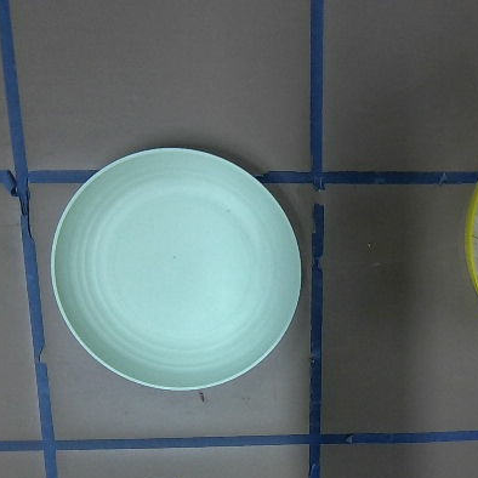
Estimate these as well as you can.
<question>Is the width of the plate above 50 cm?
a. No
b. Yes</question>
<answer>a.</answer>
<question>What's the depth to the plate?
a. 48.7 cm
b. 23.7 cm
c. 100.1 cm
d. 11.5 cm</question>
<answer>a.</answer>
